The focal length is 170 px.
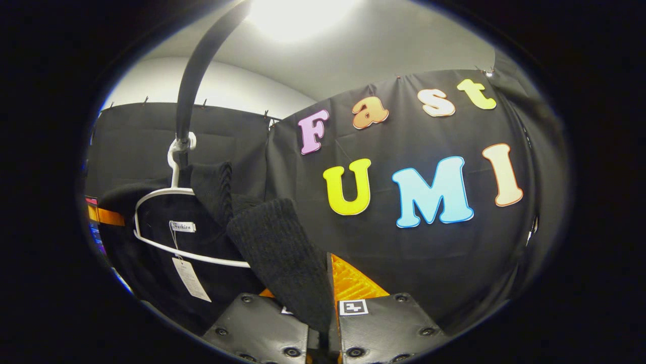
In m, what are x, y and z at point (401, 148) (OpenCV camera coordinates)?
(0.366, -0.198, 0.678)

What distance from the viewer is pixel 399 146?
68.5cm

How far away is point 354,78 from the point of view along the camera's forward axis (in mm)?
2048

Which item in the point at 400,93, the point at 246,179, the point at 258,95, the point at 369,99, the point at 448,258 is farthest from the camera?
the point at 258,95

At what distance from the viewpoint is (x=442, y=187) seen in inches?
20.73

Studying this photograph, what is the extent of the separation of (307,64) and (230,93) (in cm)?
128.1

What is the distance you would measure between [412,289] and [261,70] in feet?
11.11

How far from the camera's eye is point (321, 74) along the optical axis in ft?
6.71

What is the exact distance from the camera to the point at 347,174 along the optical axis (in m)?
0.83

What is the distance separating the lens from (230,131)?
1.13 m

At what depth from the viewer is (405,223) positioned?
0.60m

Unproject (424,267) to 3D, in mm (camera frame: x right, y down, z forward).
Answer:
(409, 380, 484)

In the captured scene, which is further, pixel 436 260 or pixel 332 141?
pixel 332 141

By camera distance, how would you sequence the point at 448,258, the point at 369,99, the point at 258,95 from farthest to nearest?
the point at 258,95 > the point at 369,99 > the point at 448,258

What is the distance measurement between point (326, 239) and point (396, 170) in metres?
0.52

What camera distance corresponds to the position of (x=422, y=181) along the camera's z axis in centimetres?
59.0

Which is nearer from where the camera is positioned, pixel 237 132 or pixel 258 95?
pixel 237 132

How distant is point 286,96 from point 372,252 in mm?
2899

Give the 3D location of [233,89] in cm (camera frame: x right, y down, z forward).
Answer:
(-142.4, -171.3, 179.4)

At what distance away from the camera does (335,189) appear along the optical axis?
0.85m

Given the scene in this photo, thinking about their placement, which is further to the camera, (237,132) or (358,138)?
(237,132)

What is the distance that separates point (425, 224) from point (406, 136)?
0.46 m

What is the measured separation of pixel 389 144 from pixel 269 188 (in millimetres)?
891
